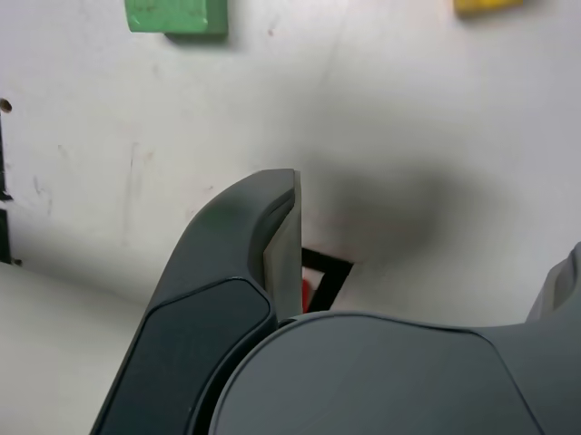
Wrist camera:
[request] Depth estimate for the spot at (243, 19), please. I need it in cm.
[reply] It's 20.3 centimetres away.
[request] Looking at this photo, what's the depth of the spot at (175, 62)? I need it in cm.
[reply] I'd say 21.7 centimetres.
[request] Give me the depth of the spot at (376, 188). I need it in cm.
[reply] Somewhere near 24.4 centimetres.
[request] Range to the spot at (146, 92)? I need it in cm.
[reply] That's 22.8 centimetres.
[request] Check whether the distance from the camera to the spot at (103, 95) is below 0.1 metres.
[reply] no
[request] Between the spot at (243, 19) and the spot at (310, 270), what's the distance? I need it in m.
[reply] Just about 0.181 metres.
